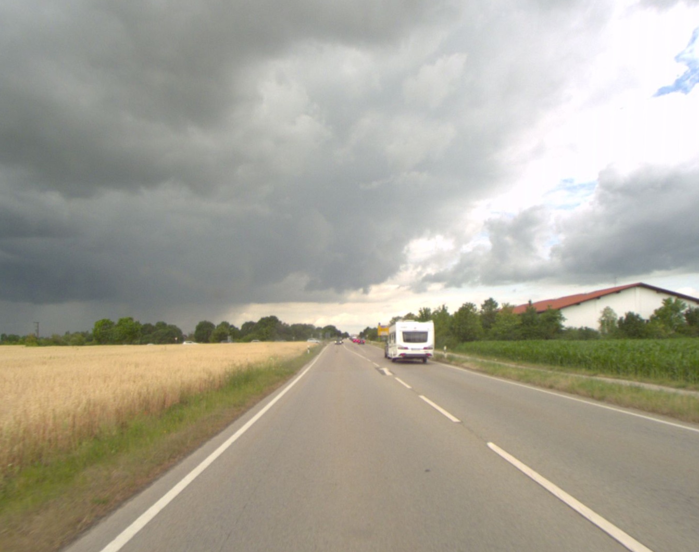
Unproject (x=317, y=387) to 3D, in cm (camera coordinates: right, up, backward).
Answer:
(-111, -387, -1592)

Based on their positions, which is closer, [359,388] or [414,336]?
[359,388]

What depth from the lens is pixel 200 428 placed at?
27.5ft

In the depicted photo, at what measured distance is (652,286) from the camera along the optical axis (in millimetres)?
73805

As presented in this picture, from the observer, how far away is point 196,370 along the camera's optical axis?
1467 cm

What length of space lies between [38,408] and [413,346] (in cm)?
2202

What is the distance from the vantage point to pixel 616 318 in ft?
228

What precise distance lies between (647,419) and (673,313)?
72.7 m

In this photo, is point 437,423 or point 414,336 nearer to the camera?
point 437,423

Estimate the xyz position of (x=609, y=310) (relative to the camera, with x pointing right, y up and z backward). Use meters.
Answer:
(37.78, -5.32, -69.57)

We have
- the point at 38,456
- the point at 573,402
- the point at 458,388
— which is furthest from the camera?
the point at 458,388

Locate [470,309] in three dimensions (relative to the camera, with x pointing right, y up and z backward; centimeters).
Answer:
(1651, -487, -6513)

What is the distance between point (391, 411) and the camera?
10397mm

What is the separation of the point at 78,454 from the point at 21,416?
3.76 ft

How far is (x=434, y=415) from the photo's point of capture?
980 cm

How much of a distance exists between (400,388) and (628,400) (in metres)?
6.54

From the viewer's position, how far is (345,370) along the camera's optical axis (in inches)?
952

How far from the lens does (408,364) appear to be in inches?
1156

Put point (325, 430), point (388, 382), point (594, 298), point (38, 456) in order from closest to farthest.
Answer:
point (38, 456) < point (325, 430) < point (388, 382) < point (594, 298)

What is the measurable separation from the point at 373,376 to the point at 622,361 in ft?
39.5

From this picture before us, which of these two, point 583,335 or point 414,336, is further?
point 583,335

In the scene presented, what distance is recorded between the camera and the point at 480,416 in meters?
9.68

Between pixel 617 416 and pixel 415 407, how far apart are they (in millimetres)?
4269
